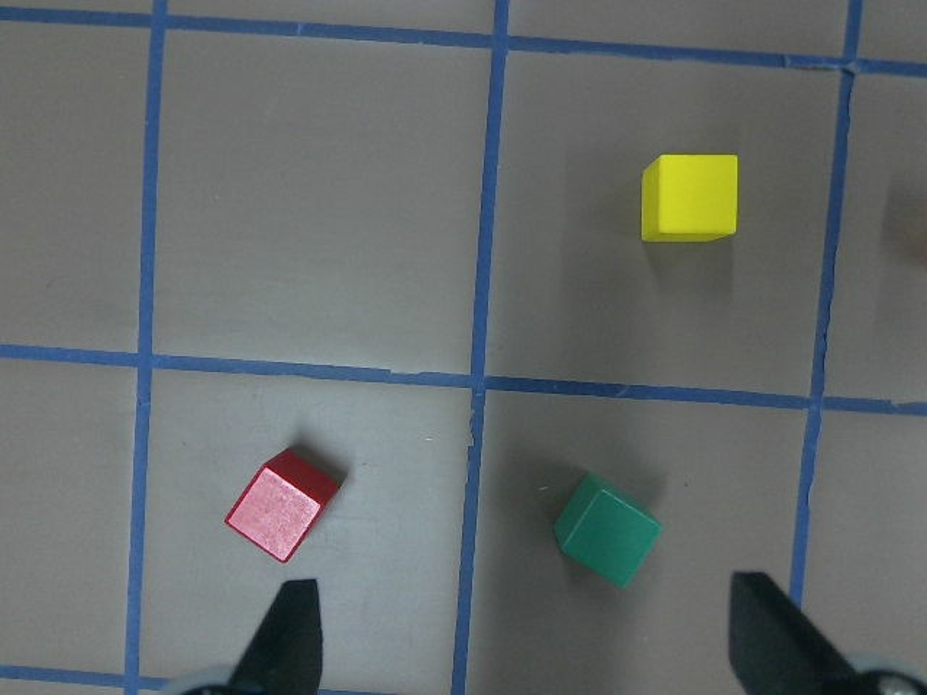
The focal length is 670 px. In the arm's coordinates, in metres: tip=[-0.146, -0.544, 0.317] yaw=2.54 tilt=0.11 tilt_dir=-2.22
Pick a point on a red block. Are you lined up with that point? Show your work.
Red block: at (284, 498)
Going straight down, the gripper lands at: (486, 429)
Offset right in the picture ≈ -0.133 m
Offset up in the picture ≈ -0.036 m
Picture right, in the arm's axes = (cos(yaw), sin(yaw)) = (cos(2.54), sin(2.54)) = (-0.824, 0.566)
Picture up, in the arm's axes = (-sin(yaw), cos(yaw)) = (-0.566, -0.824)
Move = offset right × picture right + offset up × picture up = -0.133 × (-0.824, 0.566) + (-0.036) × (-0.566, -0.824) = (0.130, -0.046) m
New position = tip + move = (-0.146, -0.544) + (0.130, -0.046) = (-0.016, -0.590) m
Distance to move = √(0.130² + (-0.046)²) = 0.138 m
Lined up (within 0.02 m)? 0.138 ≥ 0.02, so no
